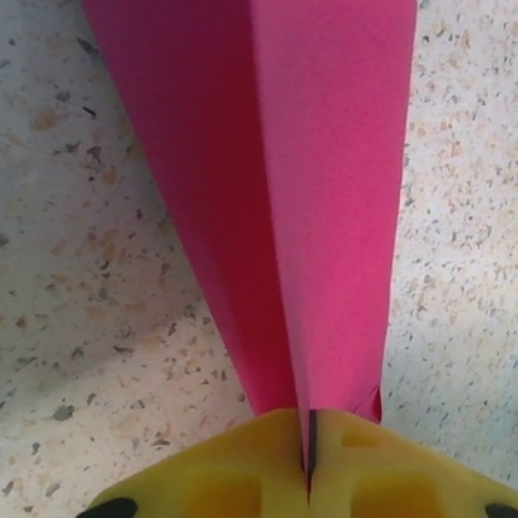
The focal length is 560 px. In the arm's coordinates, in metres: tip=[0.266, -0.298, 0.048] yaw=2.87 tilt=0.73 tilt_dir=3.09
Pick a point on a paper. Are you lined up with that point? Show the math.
Paper: at (261, 71)
Where the gripper would land if lowered vertically: (197, 351)
Offset right in the image: about 0.015 m
Offset up in the image: about 0.058 m
Image right, in the arm's axes = (cos(yaw), sin(yaw)) = (cos(2.87), sin(2.87)) = (-0.963, 0.268)
Image up, in the arm's axes = (-sin(yaw), cos(yaw)) = (-0.268, -0.963)
Move = offset right * image right + offset up * image up = 0.015 * (-0.963, 0.268) + 0.058 * (-0.268, -0.963) = (-0.030, -0.052) m
Goal = tip + move = (0.266, -0.298) + (-0.030, -0.052) = (0.236, -0.350) m
Distance to move = sqrt((-0.030)^2 + (-0.052)^2) = 0.060 m
Lined up (within 0.02 m)? 0.060 >= 0.02, so no
